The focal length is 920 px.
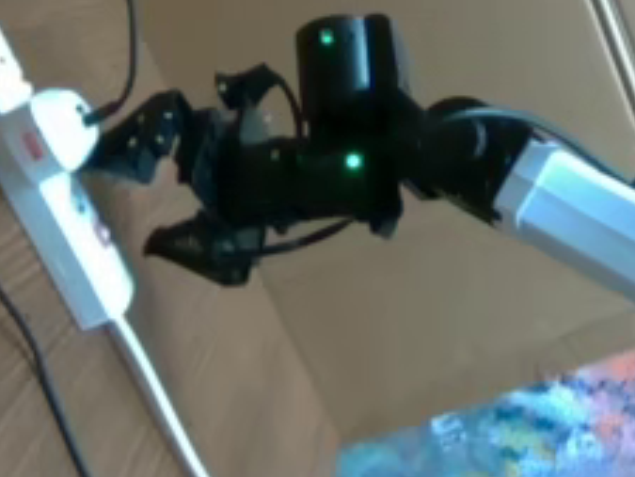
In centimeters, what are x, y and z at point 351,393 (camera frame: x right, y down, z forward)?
(3.7, 17.1, 103.8)

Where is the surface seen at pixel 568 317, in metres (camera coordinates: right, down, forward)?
(0.265, 0.082, 0.981)

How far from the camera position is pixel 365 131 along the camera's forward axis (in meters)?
0.574

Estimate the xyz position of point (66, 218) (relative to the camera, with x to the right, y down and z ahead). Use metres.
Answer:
(-0.158, -0.013, 0.574)

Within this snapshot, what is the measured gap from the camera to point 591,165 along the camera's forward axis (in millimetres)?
535

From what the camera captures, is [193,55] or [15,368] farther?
[193,55]

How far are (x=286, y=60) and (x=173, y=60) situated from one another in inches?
4.65

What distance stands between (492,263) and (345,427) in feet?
0.834

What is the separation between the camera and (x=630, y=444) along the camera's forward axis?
1.032 meters

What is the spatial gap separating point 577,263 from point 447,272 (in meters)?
0.446

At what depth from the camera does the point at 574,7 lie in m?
0.885

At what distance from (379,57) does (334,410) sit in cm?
55.9

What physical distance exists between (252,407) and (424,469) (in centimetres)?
32.3

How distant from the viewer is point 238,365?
84.0 centimetres

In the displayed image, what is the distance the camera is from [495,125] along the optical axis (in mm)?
537

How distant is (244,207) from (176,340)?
17.9 cm

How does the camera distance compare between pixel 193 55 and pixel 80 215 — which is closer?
pixel 80 215

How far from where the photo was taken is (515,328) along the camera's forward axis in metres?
0.992

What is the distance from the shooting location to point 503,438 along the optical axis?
1.049 meters

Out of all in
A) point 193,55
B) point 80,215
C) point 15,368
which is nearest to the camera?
point 15,368

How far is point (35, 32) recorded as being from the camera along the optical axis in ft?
2.271

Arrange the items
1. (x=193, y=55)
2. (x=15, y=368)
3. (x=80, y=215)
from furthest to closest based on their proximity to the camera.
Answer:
(x=193, y=55)
(x=80, y=215)
(x=15, y=368)
